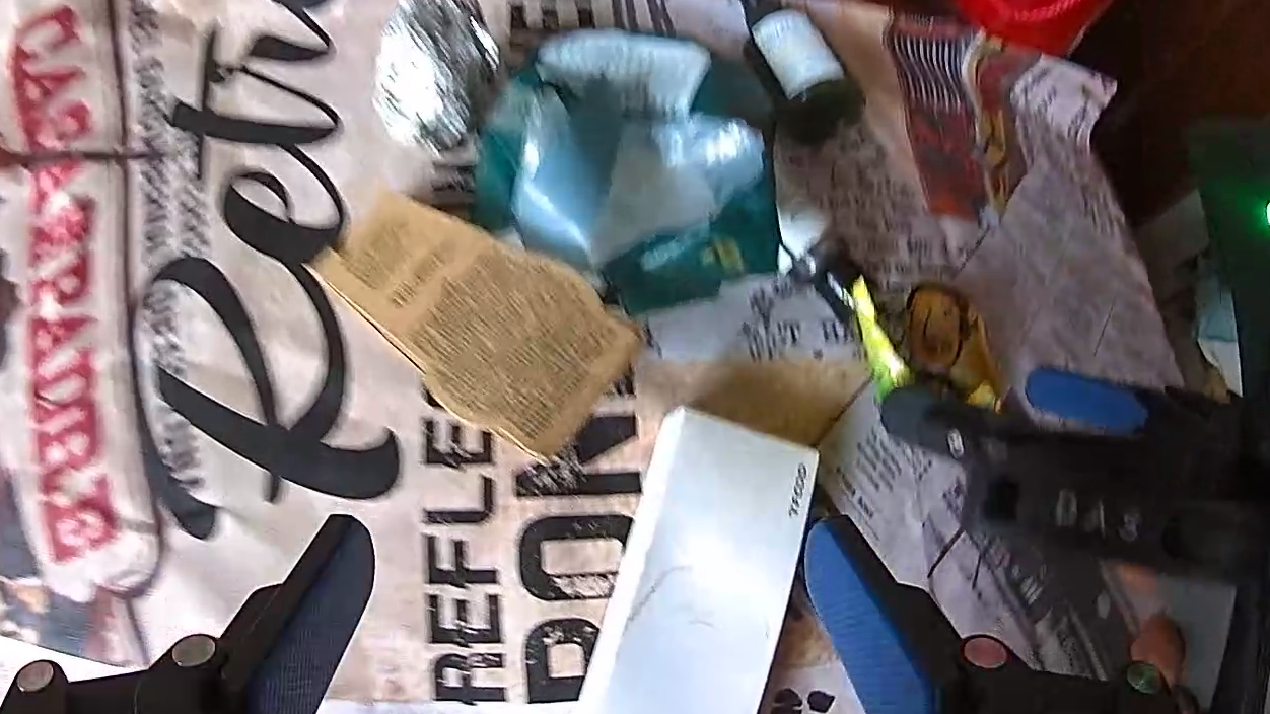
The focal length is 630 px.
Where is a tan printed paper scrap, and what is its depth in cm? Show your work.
Location: (488, 312)
Edge pixels: (422, 376), (525, 251)
Apparent span = √((525 − 422)² + (376 − 251)²) = 162 px
True span ≈ 4.3 cm
Depth = focal length × true span / apparent span = 630 × 4.3 / 162 = 16.7 cm
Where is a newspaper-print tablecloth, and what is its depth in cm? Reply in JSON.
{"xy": [82, 274], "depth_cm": 18.8}
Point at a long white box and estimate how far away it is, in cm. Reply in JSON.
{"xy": [682, 649], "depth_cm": 16.5}
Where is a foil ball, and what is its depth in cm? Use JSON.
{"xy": [431, 69], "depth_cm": 18.8}
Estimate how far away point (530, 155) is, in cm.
16.8
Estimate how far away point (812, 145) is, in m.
0.259
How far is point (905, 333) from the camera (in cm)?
20.4
